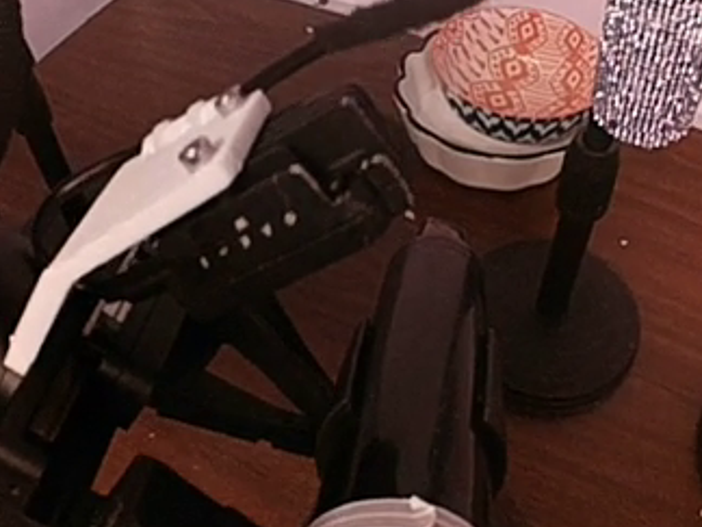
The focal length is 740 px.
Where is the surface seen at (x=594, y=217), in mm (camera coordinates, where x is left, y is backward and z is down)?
(-108, -314, -19)

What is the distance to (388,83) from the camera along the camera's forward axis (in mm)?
546

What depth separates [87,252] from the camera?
0.137 metres

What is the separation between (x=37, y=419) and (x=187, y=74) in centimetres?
45.8

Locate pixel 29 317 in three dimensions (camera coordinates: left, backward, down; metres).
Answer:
(0.067, -0.143, 0.012)

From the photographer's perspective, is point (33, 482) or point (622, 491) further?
point (622, 491)

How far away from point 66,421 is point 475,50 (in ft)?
1.369

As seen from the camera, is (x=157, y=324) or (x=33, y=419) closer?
(x=33, y=419)

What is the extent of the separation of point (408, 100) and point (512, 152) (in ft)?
0.255

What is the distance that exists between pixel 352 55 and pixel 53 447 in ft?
1.556

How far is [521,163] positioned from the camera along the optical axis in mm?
441

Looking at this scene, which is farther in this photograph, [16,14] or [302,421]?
[302,421]

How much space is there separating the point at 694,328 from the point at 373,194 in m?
0.339

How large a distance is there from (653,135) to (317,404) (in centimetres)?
13.7

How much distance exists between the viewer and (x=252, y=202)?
132mm

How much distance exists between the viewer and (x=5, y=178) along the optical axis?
502 millimetres

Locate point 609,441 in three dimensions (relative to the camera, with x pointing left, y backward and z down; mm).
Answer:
(-136, -367, 96)

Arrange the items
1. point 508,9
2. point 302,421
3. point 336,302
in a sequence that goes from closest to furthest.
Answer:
point 302,421, point 336,302, point 508,9

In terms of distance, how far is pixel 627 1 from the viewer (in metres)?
0.186

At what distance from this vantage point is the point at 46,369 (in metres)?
0.149

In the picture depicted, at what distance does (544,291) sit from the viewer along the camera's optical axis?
0.378 m

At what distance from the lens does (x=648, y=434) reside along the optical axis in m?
0.366

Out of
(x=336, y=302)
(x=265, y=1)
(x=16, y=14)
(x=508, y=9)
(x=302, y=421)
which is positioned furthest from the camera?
(x=265, y=1)
